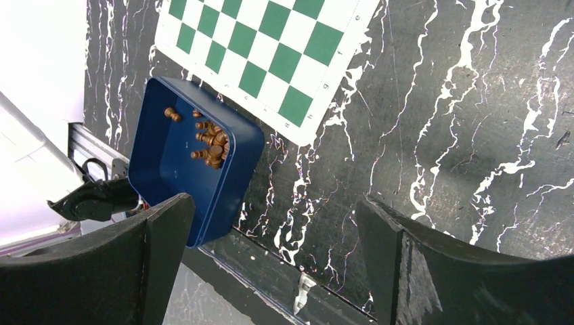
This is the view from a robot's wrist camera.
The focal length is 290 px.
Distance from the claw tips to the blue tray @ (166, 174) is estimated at 40.7 cm.
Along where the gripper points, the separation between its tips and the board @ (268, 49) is 25.4 cm.
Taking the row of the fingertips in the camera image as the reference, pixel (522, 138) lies above it.
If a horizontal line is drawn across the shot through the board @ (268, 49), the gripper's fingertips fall below it.
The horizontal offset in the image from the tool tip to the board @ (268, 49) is 1.2 cm left.
